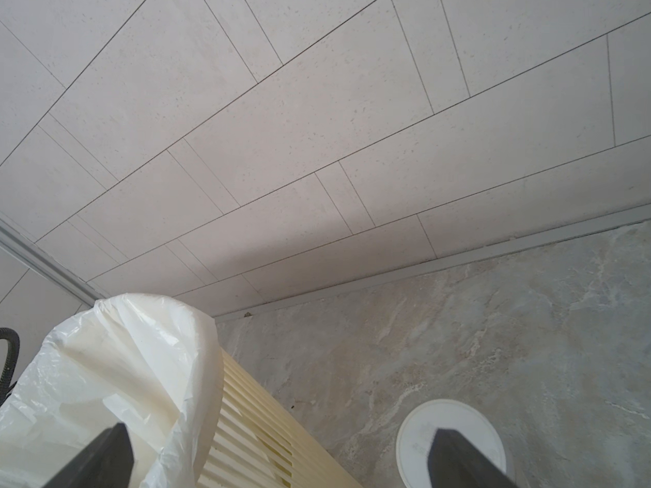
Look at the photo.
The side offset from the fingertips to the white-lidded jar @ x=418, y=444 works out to 9.0 cm right.
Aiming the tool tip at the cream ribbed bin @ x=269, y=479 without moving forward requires 0.7 cm left and 12.2 cm down.
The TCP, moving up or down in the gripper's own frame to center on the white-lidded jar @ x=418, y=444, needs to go 12.1 cm down.
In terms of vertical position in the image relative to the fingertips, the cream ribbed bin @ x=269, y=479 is further down.
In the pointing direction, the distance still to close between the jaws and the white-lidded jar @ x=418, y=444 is 8.6 cm.
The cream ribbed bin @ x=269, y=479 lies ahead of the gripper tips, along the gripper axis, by 6.5 cm.
